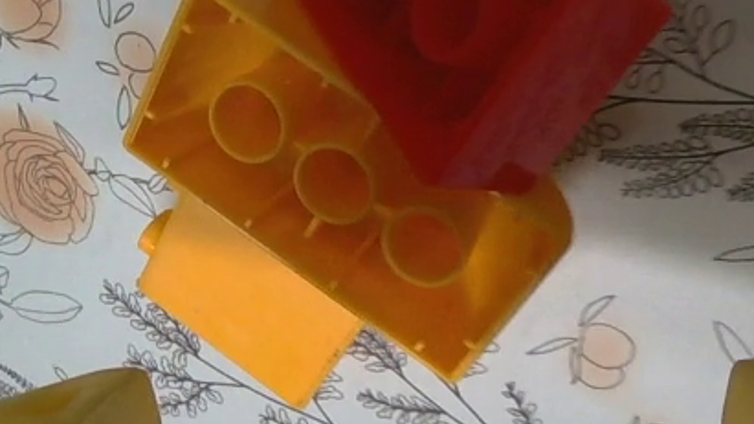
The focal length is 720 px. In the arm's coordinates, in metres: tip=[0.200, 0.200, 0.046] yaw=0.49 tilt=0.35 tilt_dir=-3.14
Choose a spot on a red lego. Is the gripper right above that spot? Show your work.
Red lego: at (474, 15)
Going straight down, the gripper lands at: (467, 344)
Error right in the image ≈ 0.002 m
Error up in the image ≈ 0.049 m
Image right, in the arm's axes = (cos(yaw), sin(yaw)) = (cos(0.49), sin(0.49)) = (0.882, 0.471)
Image up, in the arm's axes = (-sin(yaw), cos(yaw)) = (-0.471, 0.882)
Move = error right × image right + error up × image up = 0.002 × (0.882, 0.471) + 0.049 × (-0.471, 0.882) = (-0.021, 0.044) m
Goal = tip + move = (0.200, 0.200) + (-0.021, 0.044) = (0.179, 0.244) m
Distance to move = √((-0.021)² + 0.044²) = 0.049 m
Lined up (within 0.02 m)? 0.049 ≥ 0.02, so no
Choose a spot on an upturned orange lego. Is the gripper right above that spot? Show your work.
Upturned orange lego: at (327, 208)
Going straight down, the gripper lands at: (467, 344)
Error right in the image ≈ -0.022 m
Error up in the image ≈ 0.018 m
Image right, in the arm's axes = (cos(yaw), sin(yaw)) = (cos(0.49), sin(0.49)) = (0.882, 0.471)
Image up, in the arm's axes = (-sin(yaw), cos(yaw)) = (-0.471, 0.882)
Move = error right × image right + error up × image up = -0.022 × (0.882, 0.471) + 0.018 × (-0.471, 0.882) = (-0.028, 0.006) m
Goal = tip + move = (0.200, 0.200) + (-0.028, 0.006) = (0.172, 0.206) m
Distance to move = √((-0.028)² + 0.006²) = 0.029 m
Lined up (within 0.02 m)? 0.029 ≥ 0.02, so no
